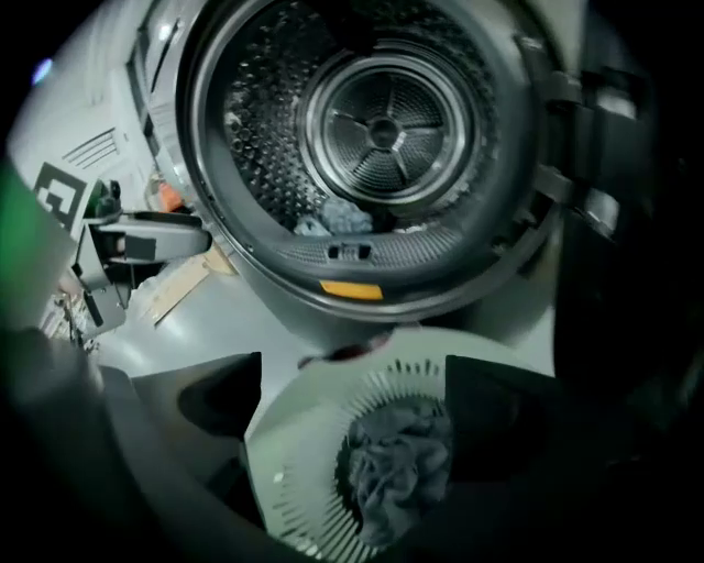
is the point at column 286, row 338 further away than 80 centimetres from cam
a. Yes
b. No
b.

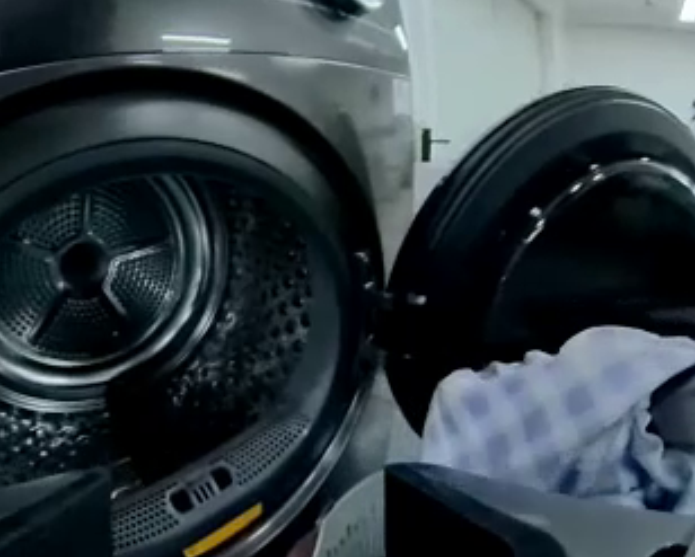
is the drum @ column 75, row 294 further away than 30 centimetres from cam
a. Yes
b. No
a.

